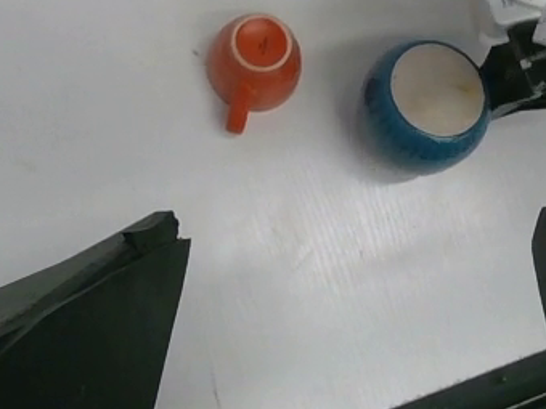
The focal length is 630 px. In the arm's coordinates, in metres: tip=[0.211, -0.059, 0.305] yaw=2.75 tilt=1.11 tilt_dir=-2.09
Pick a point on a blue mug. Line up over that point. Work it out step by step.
Blue mug: pixel (426, 105)
Spot straight below the gripper: (252, 264)
Gap right in the image ≈ 0.098 m
Gap up in the image ≈ 0.098 m
Image right, in the arm's axes = (cos(yaw), sin(yaw)) = (cos(2.75), sin(2.75)) = (-0.924, 0.382)
Image up, in the arm's axes = (-sin(yaw), cos(yaw)) = (-0.382, -0.924)
Move = gap right × image right + gap up × image up = 0.098 × (-0.924, 0.382) + 0.098 × (-0.382, -0.924) = (-0.128, -0.053) m
Goal = tip + move = (0.211, -0.059) + (-0.128, -0.053) = (0.083, -0.112) m
Distance to move = √((-0.128)² + (-0.053)²) = 0.139 m
Lined up already (within 0.02 m)? 0.139 ≥ 0.02, so no
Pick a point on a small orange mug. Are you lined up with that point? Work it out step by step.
Small orange mug: pixel (252, 64)
Spot straight below the gripper: (252, 264)
Gap right in the image ≈ -0.010 m
Gap up in the image ≈ 0.119 m
Image right, in the arm's axes = (cos(yaw), sin(yaw)) = (cos(2.75), sin(2.75)) = (-0.924, 0.382)
Image up, in the arm's axes = (-sin(yaw), cos(yaw)) = (-0.382, -0.924)
Move = gap right × image right + gap up × image up = -0.010 × (-0.924, 0.382) + 0.119 × (-0.382, -0.924) = (-0.036, -0.114) m
Goal = tip + move = (0.211, -0.059) + (-0.036, -0.114) = (0.175, -0.173) m
Distance to move = √((-0.036)² + (-0.114)²) = 0.120 m
Lined up (within 0.02 m)? 0.120 ≥ 0.02, so no
